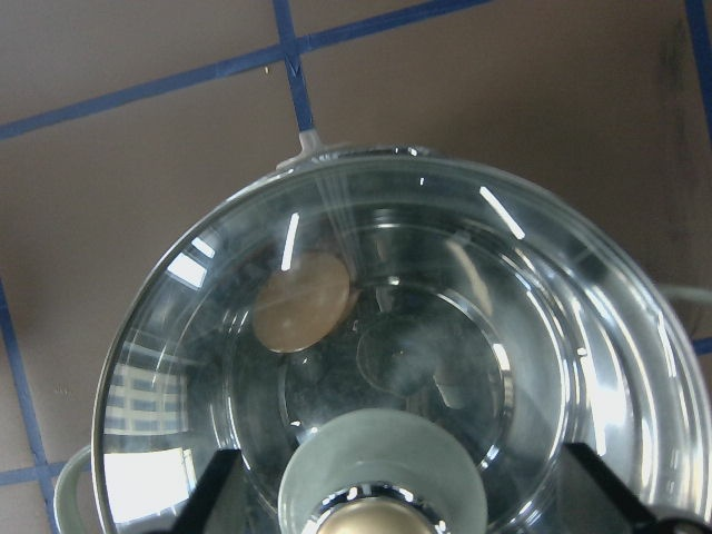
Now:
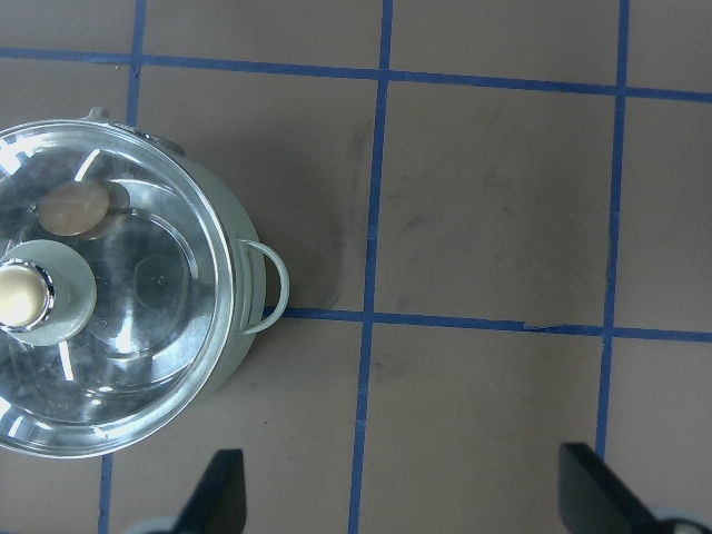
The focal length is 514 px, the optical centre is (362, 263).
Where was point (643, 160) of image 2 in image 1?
out of view
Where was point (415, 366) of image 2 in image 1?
out of view
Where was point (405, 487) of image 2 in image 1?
out of view
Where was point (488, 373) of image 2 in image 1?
out of view
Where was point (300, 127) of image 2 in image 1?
[569, 70]
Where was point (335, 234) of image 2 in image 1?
[670, 220]
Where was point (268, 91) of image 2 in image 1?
[502, 31]
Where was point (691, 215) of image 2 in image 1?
out of view
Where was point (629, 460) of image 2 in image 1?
out of view
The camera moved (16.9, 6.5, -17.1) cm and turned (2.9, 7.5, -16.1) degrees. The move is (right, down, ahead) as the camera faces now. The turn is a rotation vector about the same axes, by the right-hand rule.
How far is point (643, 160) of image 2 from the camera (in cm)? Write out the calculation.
In image 1: out of view, so can't triangulate
Depth ~ 50.7 cm
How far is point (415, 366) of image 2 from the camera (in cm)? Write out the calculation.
In image 1: out of view, so can't triangulate
Depth ~ 50.4 cm
